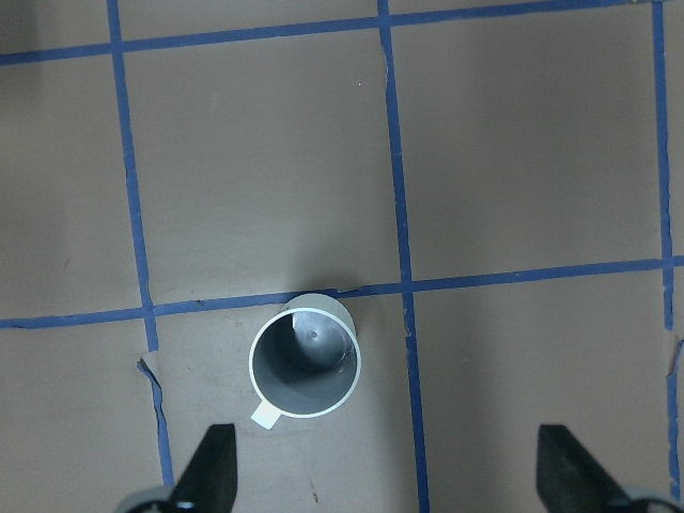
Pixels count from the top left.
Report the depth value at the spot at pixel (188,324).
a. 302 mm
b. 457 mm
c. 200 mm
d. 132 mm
b

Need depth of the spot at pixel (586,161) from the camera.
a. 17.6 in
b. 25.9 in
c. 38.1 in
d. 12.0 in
a

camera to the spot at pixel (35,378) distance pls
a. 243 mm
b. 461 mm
b

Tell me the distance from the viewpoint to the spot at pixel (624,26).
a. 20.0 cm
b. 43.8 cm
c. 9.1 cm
b

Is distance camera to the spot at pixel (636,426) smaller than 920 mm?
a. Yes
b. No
a

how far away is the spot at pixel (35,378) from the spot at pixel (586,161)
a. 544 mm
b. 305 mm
a

